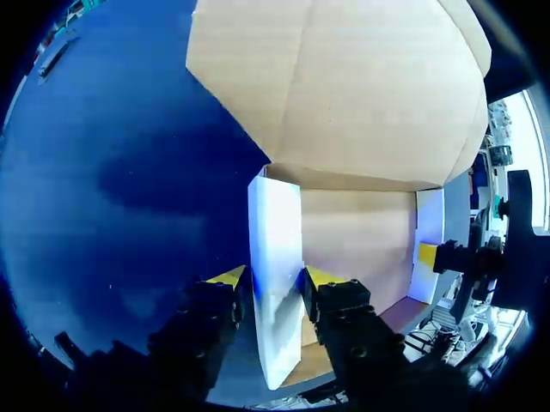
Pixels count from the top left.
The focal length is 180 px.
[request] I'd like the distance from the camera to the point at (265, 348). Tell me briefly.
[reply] Around 9.0 cm.
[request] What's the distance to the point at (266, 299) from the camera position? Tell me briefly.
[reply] Approximately 9.0 cm.
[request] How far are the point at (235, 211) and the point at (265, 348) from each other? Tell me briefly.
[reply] Estimated: 9.4 cm.
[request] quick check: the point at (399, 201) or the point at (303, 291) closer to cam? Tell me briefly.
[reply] The point at (303, 291) is the nearer one.
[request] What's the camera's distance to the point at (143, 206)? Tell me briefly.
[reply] About 9.3 cm.
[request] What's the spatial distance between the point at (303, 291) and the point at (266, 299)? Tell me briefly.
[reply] It's about 2.5 cm.
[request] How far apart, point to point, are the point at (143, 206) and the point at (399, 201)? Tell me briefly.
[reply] The distance is about 22.1 cm.
